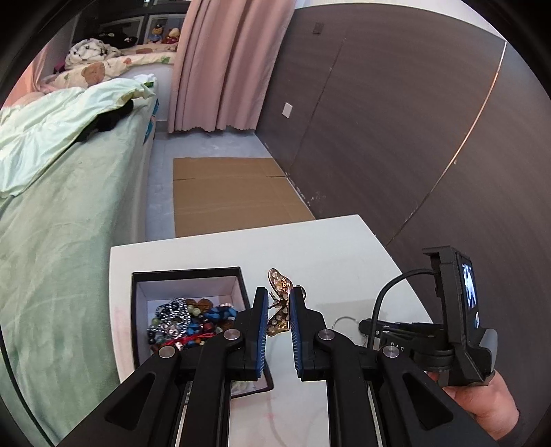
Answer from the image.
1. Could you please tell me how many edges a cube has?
Twelve edges.
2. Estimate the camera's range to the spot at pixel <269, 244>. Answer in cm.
30.0 centimeters
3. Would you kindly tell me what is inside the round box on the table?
The box is actually rectangular; it holds beads and jewelry.
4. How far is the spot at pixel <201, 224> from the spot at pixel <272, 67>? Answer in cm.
125.2 centimeters
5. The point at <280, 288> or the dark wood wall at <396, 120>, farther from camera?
the dark wood wall
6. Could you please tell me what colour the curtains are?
The curtains are pink.
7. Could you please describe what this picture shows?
A gripper holds a gold-coloured ornament above a table with an open box of beads and jewelry, while a hand holds a black device at the right and a bed and curtains are visible in the background.
